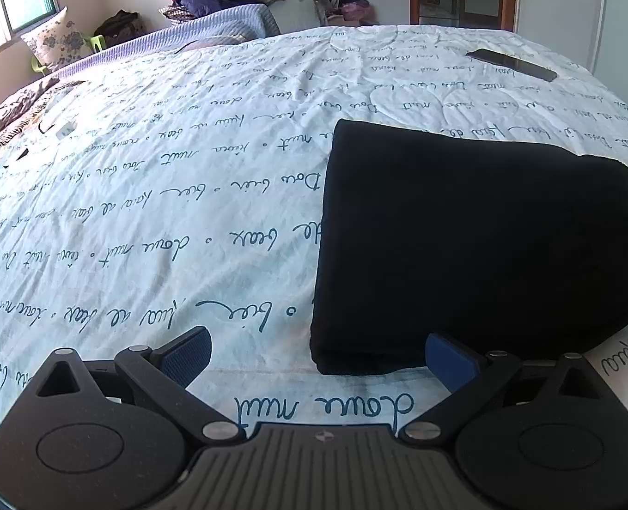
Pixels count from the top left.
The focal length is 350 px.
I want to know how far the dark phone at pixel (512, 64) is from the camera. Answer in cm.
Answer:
About 44.8 cm.
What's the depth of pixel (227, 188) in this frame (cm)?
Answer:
About 29.0 cm.
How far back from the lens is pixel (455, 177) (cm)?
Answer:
About 23.9 cm.
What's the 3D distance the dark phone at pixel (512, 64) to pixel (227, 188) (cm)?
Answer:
About 51.5 cm.
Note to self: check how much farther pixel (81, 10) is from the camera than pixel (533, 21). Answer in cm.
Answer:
About 78.7 cm.
